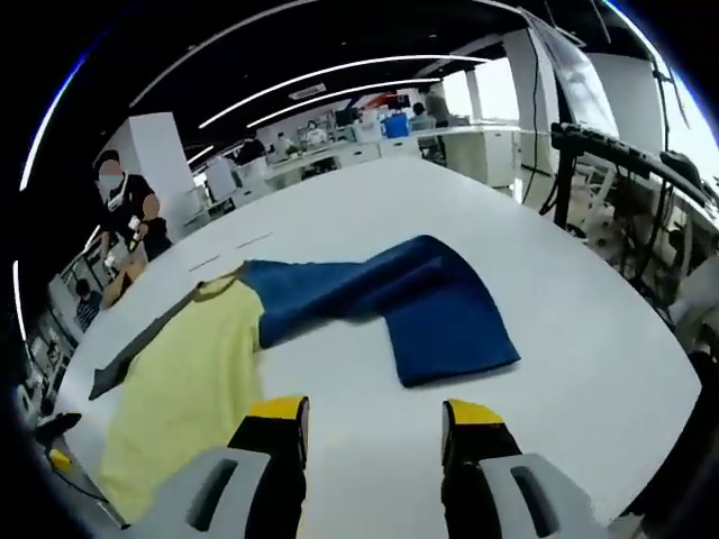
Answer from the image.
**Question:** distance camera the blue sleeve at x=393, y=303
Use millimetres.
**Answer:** roughly 219 millimetres

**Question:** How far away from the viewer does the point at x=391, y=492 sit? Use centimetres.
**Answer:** roughly 10 centimetres

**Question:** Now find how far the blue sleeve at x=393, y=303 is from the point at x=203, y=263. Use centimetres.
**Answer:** roughly 53 centimetres

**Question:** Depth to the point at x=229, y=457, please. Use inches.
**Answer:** roughly 2 inches

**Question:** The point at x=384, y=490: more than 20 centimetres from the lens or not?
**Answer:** no

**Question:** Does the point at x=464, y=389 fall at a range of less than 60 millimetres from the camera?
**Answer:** no

